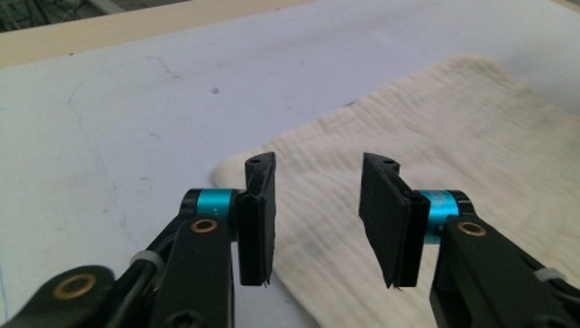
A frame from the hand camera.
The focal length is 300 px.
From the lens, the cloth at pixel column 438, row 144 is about 0.223 m away.
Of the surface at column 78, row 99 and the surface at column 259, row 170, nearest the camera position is the surface at column 259, row 170.
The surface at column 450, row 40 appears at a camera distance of 0.333 m.
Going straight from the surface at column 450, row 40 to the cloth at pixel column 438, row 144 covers 0.181 m.
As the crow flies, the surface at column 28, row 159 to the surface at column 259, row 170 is 0.167 m.
